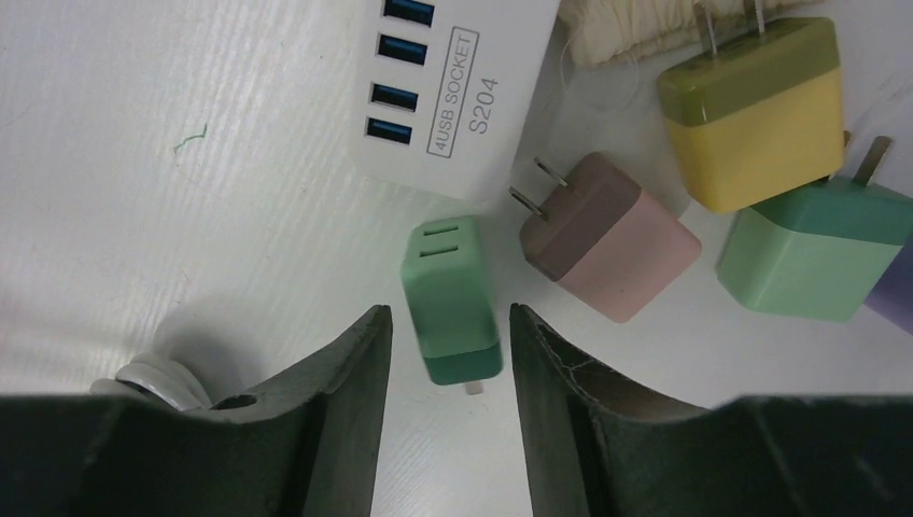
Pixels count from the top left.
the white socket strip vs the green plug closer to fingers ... green plug
